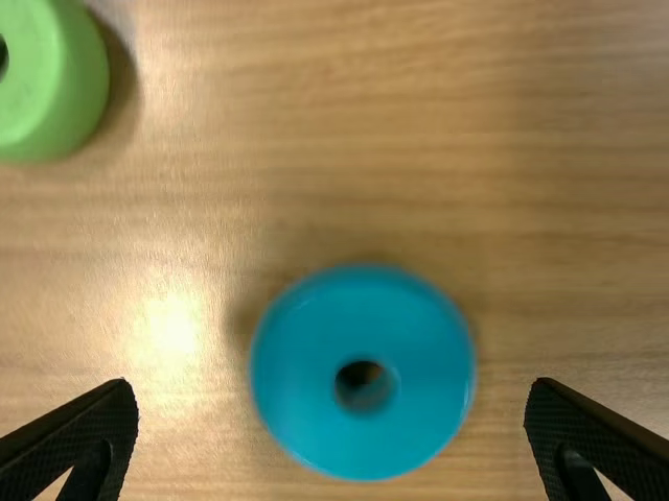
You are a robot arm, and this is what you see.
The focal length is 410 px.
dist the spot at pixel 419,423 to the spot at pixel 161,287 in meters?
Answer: about 0.09 m
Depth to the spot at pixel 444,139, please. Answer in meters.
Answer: about 0.12 m
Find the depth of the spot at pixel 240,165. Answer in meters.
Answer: about 0.13 m
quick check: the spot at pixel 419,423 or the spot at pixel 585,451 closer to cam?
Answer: the spot at pixel 585,451
